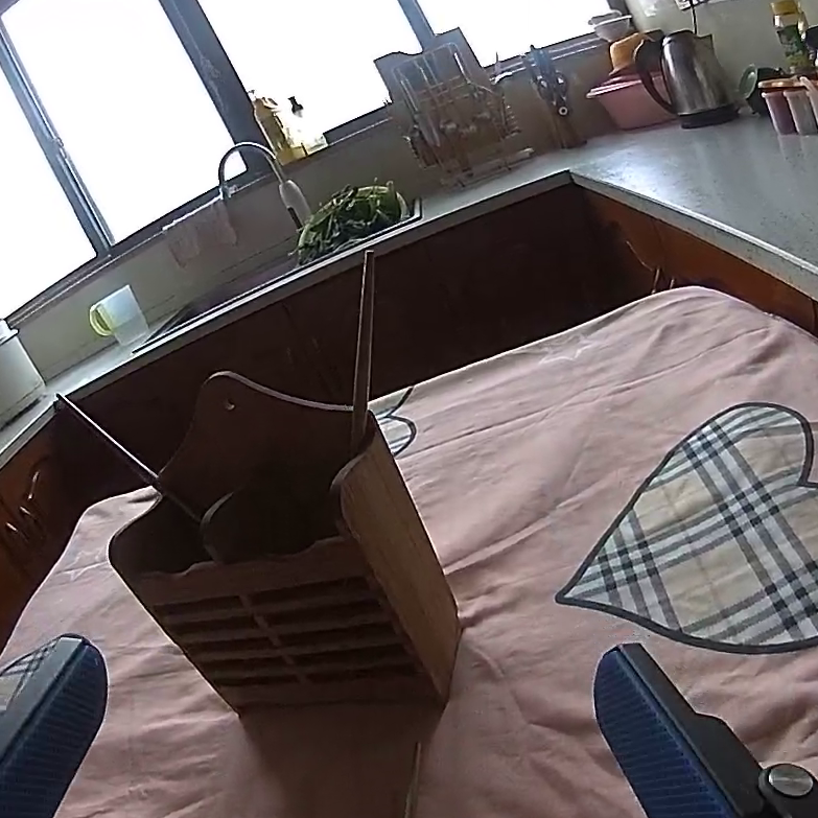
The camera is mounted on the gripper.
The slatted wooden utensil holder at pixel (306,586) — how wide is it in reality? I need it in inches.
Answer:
6.8
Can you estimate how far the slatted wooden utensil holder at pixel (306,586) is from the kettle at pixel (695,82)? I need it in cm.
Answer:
141.4
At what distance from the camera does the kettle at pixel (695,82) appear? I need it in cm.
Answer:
106.7
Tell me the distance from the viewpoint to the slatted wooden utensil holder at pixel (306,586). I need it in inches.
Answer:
11.8
